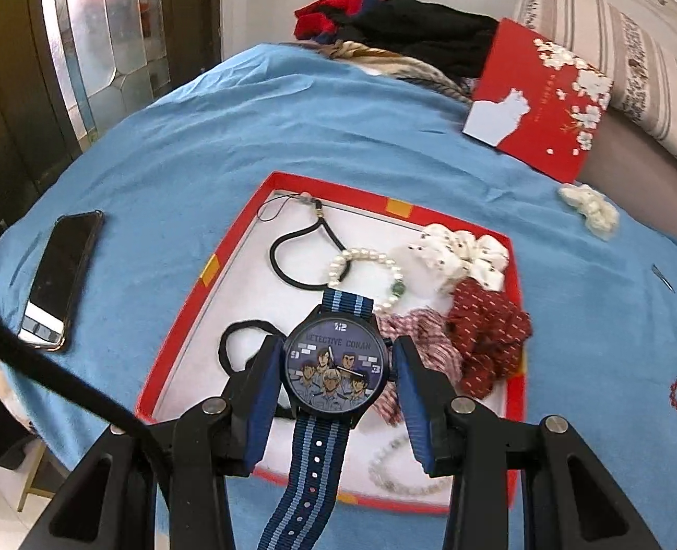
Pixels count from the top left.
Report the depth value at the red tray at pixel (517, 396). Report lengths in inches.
8.3
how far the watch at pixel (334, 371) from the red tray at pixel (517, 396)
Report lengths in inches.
7.2
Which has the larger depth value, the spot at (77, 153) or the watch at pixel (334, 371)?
spot at (77, 153)
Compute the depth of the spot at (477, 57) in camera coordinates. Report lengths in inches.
21.0
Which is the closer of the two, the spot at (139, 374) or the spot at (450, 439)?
spot at (450, 439)
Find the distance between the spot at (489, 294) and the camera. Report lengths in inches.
9.1
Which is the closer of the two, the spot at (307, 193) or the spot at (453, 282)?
spot at (453, 282)
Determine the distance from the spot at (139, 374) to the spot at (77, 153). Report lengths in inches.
28.0
